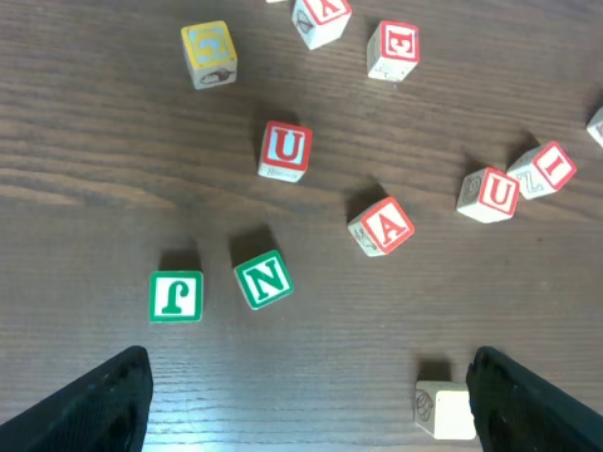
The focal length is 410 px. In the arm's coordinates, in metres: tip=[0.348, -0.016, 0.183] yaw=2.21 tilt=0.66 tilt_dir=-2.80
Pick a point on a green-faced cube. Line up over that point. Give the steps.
Green-faced cube: at (263, 276)
Going straight down, the gripper lands at: (242, 322)
Gap right in the image ≈ 0.009 m
Gap up in the image ≈ 0.029 m
Image right, in the arm's axes = (cos(yaw), sin(yaw)) = (cos(2.21), sin(2.21)) = (-0.597, 0.803)
Image up, in the arm's axes = (-sin(yaw), cos(yaw)) = (-0.803, -0.597)
Move = gap right × image right + gap up × image up = 0.009 × (-0.597, 0.803) + 0.029 × (-0.803, -0.597) = (-0.029, -0.010) m
New position = tip + move = (0.348, -0.016) + (-0.029, -0.010) = (0.319, -0.026) m
Length of the move = √((-0.029)² + (-0.010)²) = 0.031 m
Lined up before moving (within 0.02 m)? 0.031 ≥ 0.02, so no
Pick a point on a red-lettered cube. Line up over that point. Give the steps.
Red-lettered cube: at (288, 138)
Going straight down, the gripper lands at: (242, 322)
Gap right in the image ≈ 0.023 m
Gap up in the image ≈ 0.120 m
Image right, in the arm's axes = (cos(yaw), sin(yaw)) = (cos(2.21), sin(2.21)) = (-0.597, 0.803)
Image up, in the arm's axes = (-sin(yaw), cos(yaw)) = (-0.803, -0.597)
Move = gap right × image right + gap up × image up = 0.023 × (-0.597, 0.803) + 0.120 × (-0.803, -0.597) = (-0.110, -0.053) m
New position = tip + move = (0.348, -0.016) + (-0.110, -0.053) = (0.238, -0.069) m
Length of the move = √((-0.110)² + (-0.053)²) = 0.122 m
Lined up before moving (within 0.02 m)? 0.122 ≥ 0.02, so no
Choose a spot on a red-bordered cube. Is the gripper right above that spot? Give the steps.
Red-bordered cube: at (489, 190)
Going straight down, the gripper lands at: (242, 322)
Gap right in the image ≈ 0.173 m
Gap up in the image ≈ 0.095 m
Image right, in the arm's axes = (cos(yaw), sin(yaw)) = (cos(2.21), sin(2.21)) = (-0.597, 0.803)
Image up, in the arm's axes = (-sin(yaw), cos(yaw)) = (-0.803, -0.597)
Move = gap right × image right + gap up × image up = 0.173 × (-0.597, 0.803) + 0.095 × (-0.803, -0.597) = (-0.180, 0.082) m
New position = tip + move = (0.348, -0.016) + (-0.180, 0.082) = (0.168, 0.066) m
Length of the move = √((-0.180)² + 0.082²) = 0.198 m
Lined up (within 0.02 m)? 0.198 ≥ 0.02, so no
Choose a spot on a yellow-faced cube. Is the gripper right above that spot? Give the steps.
Yellow-faced cube: at (210, 54)
Going straight down, the gripper lands at: (242, 322)
Gap right in the image ≈ -0.030 m
Gap up in the image ≈ 0.173 m
Image right, in the arm's axes = (cos(yaw), sin(yaw)) = (cos(2.21), sin(2.21)) = (-0.597, 0.803)
Image up, in the arm's axes = (-sin(yaw), cos(yaw)) = (-0.803, -0.597)
Move = gap right × image right + gap up × image up = -0.030 × (-0.597, 0.803) + 0.173 × (-0.803, -0.597) = (-0.121, -0.127) m
New position = tip + move = (0.348, -0.016) + (-0.121, -0.127) = (0.227, -0.143) m
Length of the move = √((-0.121)² + (-0.127)²) = 0.175 m
Lined up (within 0.02 m)? 0.175 ≥ 0.02, so no
